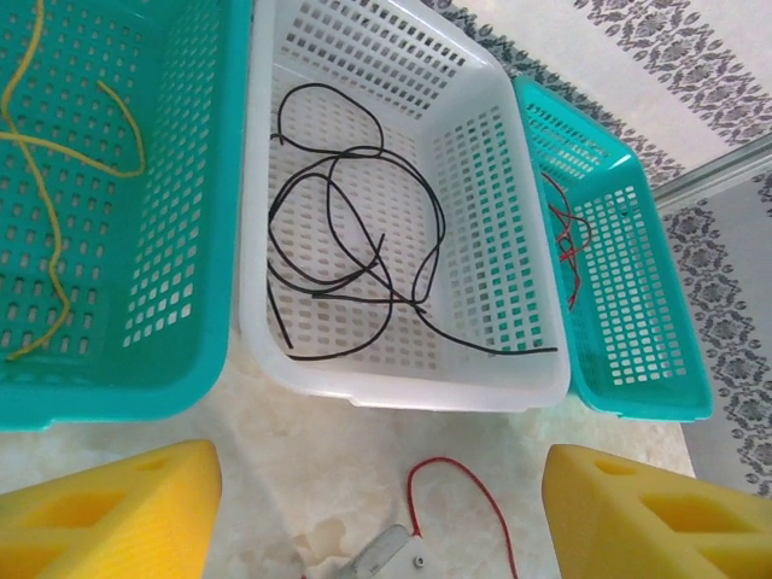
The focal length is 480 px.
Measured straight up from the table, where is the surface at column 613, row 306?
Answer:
about 29 millimetres
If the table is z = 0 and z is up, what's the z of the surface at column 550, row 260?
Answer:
about 102 millimetres
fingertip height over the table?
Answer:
about 232 millimetres
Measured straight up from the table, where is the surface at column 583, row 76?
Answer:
about 104 millimetres
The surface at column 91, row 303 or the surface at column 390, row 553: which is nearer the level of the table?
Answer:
the surface at column 91, row 303
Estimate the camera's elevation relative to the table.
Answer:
about 313 millimetres
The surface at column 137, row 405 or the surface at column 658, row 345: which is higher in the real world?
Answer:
the surface at column 137, row 405
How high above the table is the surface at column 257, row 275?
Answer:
about 100 millimetres
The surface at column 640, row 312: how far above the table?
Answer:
about 58 millimetres
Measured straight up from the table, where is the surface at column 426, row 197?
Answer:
about 0 millimetres
